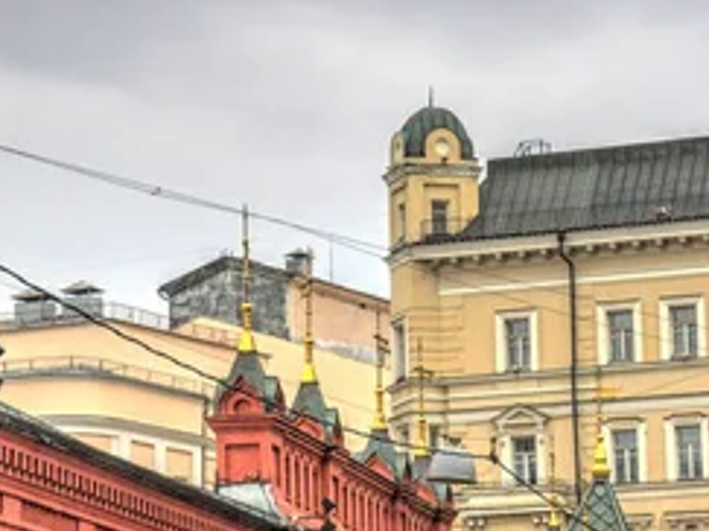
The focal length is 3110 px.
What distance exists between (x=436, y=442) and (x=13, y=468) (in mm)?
48376

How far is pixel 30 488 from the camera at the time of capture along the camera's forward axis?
98.8 ft

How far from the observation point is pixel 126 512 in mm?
32618

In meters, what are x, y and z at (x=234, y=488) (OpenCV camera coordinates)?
(-1.44, 2.68, 37.54)

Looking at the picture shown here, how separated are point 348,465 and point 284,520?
4.32 m

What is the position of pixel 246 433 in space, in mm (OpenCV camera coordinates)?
(-1314, 2039, 37926)

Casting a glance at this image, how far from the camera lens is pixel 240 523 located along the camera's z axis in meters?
35.9

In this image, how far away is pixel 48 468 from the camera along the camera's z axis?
30429 millimetres

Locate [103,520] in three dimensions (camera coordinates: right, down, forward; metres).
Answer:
(-2.58, 2.63, 32.08)

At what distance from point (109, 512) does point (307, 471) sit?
7738 millimetres

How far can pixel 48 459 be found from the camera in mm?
30395

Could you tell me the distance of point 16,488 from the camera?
97.5 ft

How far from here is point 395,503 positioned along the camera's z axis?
44.2 meters

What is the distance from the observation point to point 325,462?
40.4 meters

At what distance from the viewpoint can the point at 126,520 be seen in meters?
32.7
